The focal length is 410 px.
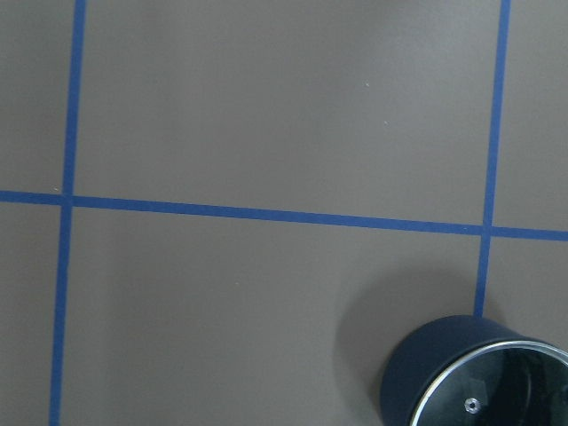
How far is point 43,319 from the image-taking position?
14.93 inches

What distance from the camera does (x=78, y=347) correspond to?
0.383 meters

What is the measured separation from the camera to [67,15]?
14.46 inches

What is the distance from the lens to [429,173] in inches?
15.75

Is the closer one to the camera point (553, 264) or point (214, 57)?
point (214, 57)

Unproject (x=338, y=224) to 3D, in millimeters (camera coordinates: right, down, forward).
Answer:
(52, 10, 396)

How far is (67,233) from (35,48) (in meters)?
0.169

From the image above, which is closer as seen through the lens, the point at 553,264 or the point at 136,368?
the point at 136,368

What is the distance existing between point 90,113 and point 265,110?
0.523ft

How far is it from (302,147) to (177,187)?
12.2cm

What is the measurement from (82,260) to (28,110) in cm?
14.3

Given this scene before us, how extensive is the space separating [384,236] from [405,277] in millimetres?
45

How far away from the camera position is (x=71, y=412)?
1.263 feet

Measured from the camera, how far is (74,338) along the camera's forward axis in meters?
0.382

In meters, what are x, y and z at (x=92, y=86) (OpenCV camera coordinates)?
(-0.173, -0.116, 0.372)

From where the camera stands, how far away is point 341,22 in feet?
1.267

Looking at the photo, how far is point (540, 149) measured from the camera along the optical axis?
1.336 feet

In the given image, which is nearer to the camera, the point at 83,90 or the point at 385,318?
the point at 83,90

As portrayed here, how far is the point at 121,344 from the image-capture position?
38.6 centimetres

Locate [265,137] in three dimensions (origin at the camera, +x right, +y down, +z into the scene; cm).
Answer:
(-1.7, -7.3, 38.7)

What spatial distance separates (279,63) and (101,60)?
0.161 m
